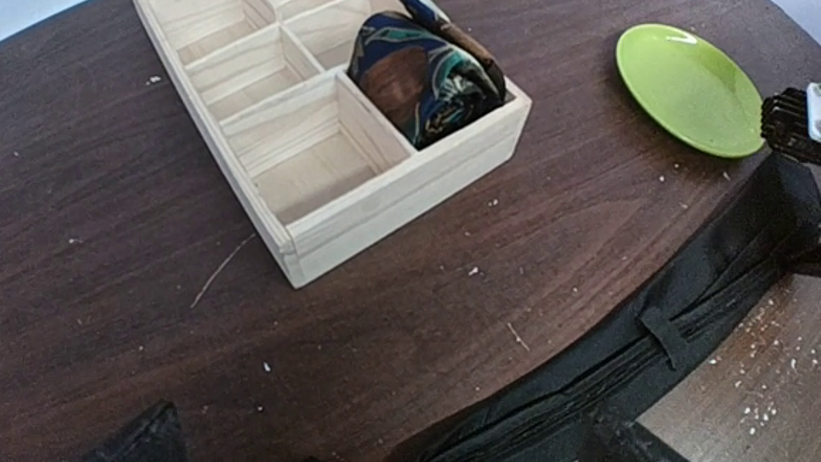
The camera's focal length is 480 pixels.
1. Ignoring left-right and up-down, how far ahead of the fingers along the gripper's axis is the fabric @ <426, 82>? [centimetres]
Close to 16.5 centimetres.
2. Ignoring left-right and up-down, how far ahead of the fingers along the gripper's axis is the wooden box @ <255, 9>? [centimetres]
Close to 29.9 centimetres.
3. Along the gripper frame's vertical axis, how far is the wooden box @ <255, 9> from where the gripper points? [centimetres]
The up/down move of the end effector in its own frame that lines it up with the wooden box @ <255, 9> is 7.3 centimetres up.
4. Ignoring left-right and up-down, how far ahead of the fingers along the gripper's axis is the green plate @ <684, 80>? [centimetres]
Close to 29.8 centimetres.
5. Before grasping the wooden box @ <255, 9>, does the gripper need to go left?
yes
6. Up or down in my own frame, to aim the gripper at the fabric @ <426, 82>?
For pointing at the fabric @ <426, 82>, the required vertical shift in the end effector's frame is up.
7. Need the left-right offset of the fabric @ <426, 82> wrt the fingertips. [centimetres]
Best guess: 2.0 centimetres to the right.
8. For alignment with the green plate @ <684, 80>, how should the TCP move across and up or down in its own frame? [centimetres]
You'd move 26.0 centimetres to the right and 2.9 centimetres up.
